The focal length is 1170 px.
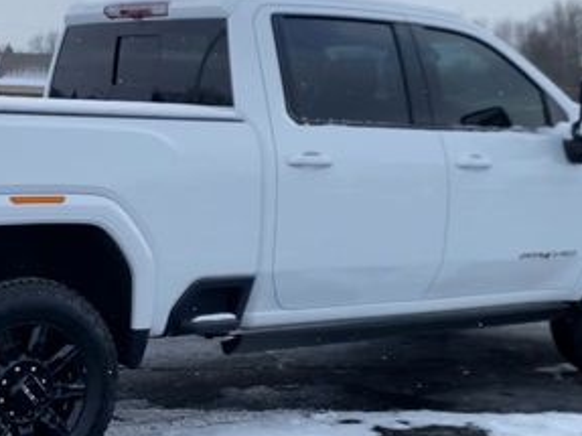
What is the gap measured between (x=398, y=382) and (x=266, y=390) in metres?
0.83

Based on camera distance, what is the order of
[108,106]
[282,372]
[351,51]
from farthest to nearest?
1. [282,372]
2. [351,51]
3. [108,106]

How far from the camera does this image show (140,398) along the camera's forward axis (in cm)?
623

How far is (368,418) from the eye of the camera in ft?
19.6

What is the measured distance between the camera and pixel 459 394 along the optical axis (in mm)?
6633

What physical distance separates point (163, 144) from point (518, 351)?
399cm

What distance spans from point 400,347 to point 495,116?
2.24m

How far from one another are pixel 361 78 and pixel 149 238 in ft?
4.88

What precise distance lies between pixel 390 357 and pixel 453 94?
7.11 feet

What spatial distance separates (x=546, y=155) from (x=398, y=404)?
1510 mm

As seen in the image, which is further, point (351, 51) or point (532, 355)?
point (532, 355)

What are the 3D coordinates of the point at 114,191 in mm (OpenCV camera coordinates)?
(-690, -105, 4546)

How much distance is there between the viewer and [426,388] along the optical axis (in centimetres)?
674

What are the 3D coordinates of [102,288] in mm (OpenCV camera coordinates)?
(-805, 303, 4944)

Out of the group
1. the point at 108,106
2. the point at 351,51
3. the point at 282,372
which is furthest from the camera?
the point at 282,372

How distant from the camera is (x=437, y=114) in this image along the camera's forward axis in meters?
5.84

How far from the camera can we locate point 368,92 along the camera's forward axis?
5.62 metres

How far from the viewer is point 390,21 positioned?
19.1 ft

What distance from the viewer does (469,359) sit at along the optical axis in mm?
7619

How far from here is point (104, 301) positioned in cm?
497

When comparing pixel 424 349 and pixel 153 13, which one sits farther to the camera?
pixel 424 349

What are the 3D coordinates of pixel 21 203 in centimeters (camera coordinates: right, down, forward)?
(-100, -5, 429)

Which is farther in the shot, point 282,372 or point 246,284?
point 282,372
